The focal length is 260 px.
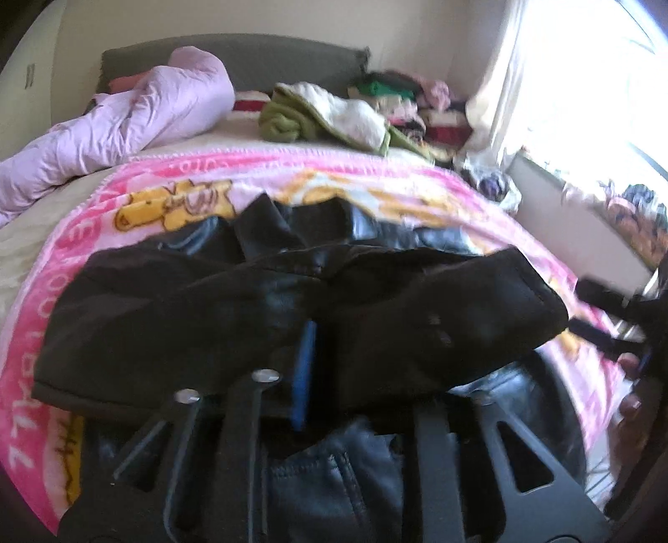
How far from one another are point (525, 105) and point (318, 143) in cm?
171.0

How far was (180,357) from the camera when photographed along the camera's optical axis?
136mm

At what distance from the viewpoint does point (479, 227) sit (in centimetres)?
47.9

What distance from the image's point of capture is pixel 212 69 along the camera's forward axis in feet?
2.288

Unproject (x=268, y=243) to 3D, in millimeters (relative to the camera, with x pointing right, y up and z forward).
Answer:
(-70, 24, 271)

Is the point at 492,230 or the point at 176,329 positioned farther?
the point at 492,230

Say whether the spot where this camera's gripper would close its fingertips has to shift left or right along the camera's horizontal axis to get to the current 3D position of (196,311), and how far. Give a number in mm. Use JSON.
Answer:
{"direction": "left", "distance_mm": 93}

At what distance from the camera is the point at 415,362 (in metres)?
0.085

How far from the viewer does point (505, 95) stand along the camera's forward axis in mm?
1201

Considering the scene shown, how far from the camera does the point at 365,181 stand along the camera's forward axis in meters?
0.548

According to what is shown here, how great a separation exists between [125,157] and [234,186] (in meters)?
0.432

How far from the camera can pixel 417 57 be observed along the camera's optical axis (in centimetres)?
169.3

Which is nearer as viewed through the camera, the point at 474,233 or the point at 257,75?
the point at 474,233

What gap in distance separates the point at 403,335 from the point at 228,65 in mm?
1989

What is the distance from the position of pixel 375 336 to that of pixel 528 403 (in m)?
0.218

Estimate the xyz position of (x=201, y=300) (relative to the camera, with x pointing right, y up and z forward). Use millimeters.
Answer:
(-92, -24, 161)

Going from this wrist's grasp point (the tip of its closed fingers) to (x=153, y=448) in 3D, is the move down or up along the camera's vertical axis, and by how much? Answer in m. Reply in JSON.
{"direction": "down", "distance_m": 0.017}

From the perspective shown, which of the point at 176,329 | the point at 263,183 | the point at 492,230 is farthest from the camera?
the point at 492,230

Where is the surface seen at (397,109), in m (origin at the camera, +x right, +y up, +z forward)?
(0.415, 1.005, 1.400)

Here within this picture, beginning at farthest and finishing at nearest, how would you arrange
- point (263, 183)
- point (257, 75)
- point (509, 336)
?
1. point (257, 75)
2. point (263, 183)
3. point (509, 336)

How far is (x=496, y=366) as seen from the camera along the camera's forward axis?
76mm

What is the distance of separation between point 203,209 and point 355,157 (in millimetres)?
480

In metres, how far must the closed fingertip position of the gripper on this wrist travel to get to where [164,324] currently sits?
0.117

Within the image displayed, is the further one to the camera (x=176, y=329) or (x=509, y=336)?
(x=176, y=329)

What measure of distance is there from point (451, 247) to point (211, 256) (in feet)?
0.951

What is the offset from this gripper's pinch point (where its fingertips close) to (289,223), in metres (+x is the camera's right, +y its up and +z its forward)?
(-0.053, 0.087, 0.177)

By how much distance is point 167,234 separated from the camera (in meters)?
0.233
